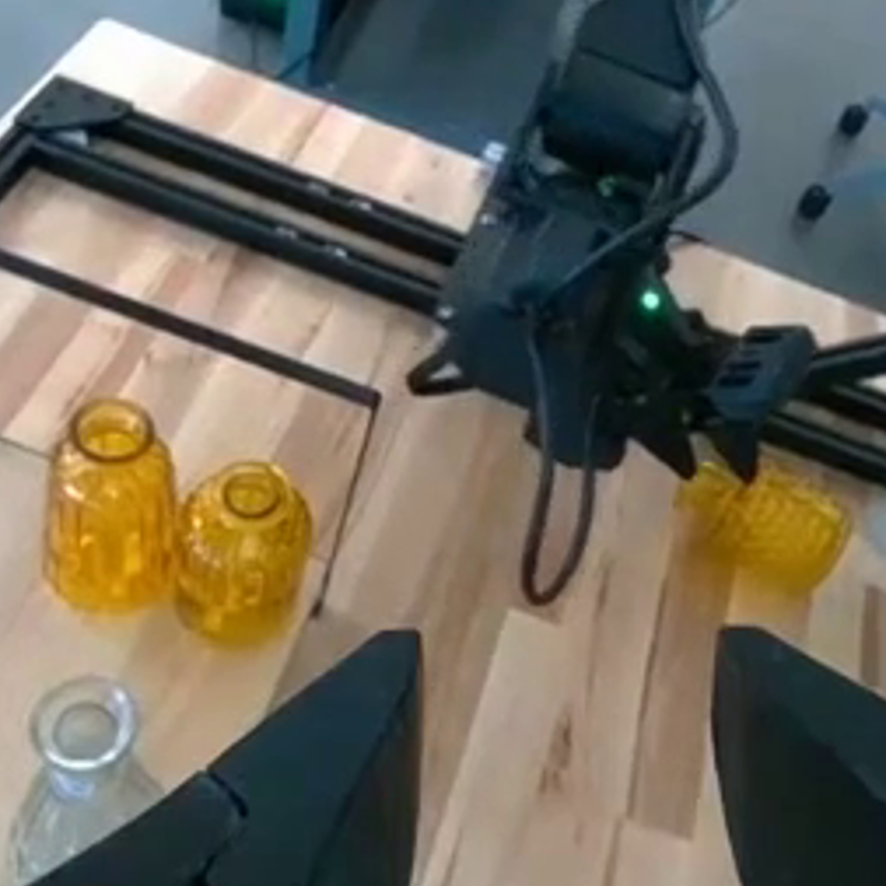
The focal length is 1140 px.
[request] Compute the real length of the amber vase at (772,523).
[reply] 4.0 inches.
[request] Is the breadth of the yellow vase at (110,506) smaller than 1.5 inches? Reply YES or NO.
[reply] NO.
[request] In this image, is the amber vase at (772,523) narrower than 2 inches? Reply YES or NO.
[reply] NO.
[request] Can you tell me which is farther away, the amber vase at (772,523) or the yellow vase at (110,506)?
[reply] The amber vase.
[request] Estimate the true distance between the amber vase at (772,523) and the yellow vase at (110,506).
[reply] 15.6 inches.
